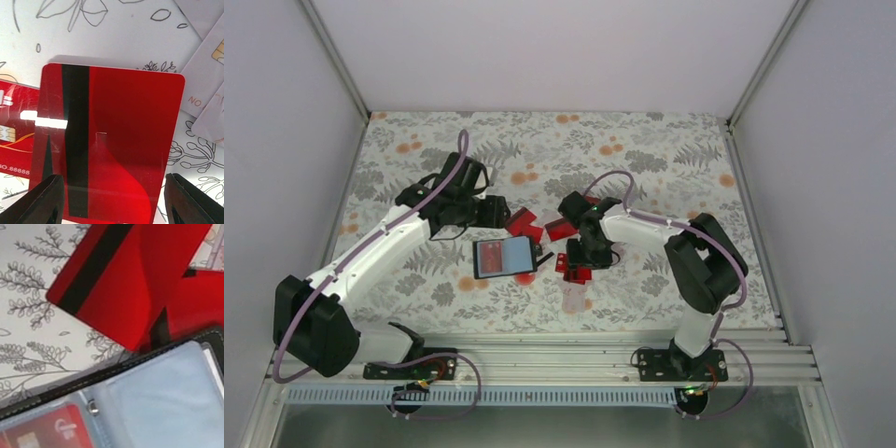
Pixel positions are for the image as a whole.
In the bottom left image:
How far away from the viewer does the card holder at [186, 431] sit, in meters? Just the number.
0.251

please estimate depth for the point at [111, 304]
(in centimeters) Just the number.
25.6

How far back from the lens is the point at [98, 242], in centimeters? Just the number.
25.8

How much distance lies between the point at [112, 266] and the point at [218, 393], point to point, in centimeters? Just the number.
8.6

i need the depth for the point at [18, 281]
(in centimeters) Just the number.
25.2

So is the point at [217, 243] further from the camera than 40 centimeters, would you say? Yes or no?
No

